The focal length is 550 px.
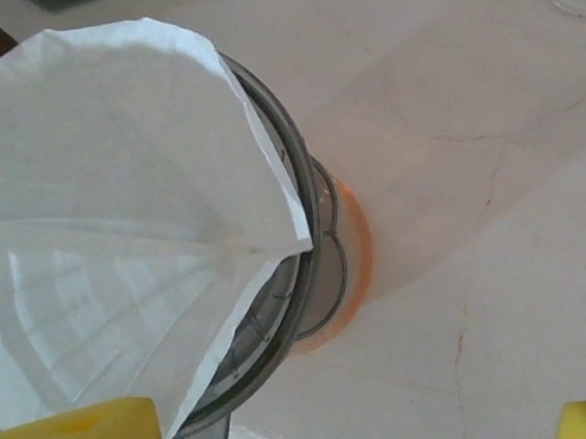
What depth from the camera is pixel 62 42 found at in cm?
14.1

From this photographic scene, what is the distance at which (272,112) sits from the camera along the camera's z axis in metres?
0.138

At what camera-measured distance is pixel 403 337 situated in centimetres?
28.1

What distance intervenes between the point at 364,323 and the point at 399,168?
0.278ft

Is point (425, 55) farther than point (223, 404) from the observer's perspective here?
Yes

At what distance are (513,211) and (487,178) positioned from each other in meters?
0.022

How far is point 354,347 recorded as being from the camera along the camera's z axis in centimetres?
28.7

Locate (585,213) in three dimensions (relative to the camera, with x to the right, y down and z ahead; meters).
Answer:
(0.148, -0.003, 0.265)

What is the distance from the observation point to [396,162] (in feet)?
0.960

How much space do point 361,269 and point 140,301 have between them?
153mm

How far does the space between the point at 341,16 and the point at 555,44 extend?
117 mm

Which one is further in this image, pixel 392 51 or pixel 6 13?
pixel 6 13

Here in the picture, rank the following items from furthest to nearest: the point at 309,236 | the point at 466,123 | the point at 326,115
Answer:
the point at 326,115 → the point at 466,123 → the point at 309,236

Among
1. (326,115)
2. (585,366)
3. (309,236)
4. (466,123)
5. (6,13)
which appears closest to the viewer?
(309,236)

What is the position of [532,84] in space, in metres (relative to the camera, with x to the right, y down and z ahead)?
(0.126, -0.071, 0.279)

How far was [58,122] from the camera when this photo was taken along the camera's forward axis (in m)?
0.152

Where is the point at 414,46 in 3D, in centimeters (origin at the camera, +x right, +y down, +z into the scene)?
(6.7, -9.5, 29.7)

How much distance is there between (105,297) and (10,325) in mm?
24

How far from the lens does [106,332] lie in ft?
0.511

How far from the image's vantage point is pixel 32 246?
157 millimetres

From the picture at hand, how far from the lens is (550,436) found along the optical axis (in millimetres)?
257

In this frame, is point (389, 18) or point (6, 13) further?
point (6, 13)

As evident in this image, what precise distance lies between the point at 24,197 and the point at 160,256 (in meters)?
0.039
